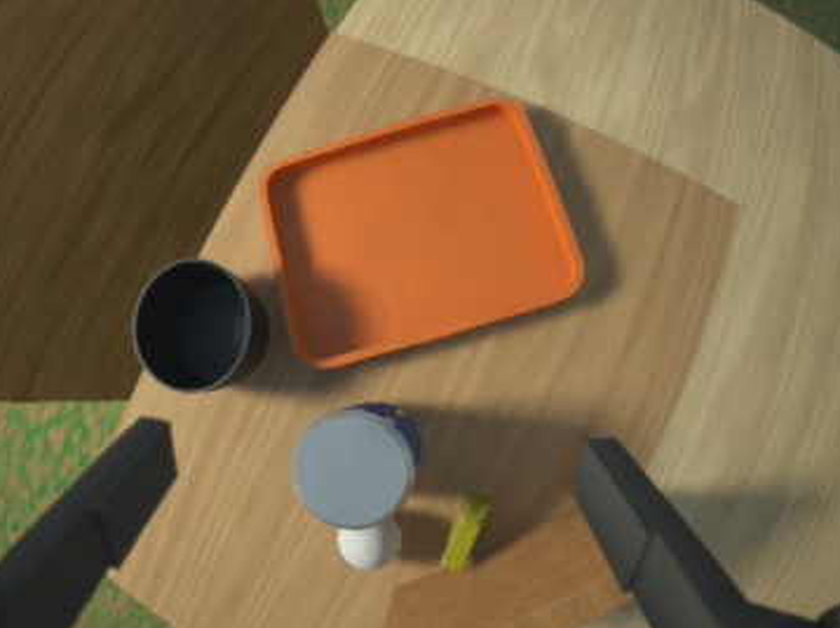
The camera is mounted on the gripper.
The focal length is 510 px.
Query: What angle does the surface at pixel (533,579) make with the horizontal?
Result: 90°
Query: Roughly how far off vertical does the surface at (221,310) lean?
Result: 90°
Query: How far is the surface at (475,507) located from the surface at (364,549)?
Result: 8.4 cm
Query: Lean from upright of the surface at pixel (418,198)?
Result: 90°
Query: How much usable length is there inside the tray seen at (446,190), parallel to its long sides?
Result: 21.9 cm
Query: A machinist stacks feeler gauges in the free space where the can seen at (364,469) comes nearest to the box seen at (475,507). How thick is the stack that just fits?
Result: 4.4 cm
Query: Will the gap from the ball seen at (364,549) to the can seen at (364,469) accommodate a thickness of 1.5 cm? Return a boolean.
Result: false
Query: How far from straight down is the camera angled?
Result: 8°
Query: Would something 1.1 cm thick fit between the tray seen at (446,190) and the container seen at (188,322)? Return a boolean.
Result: true
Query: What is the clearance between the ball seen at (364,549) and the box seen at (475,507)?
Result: 3.2 cm
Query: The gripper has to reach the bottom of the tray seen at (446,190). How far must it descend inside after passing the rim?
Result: 1.8 cm
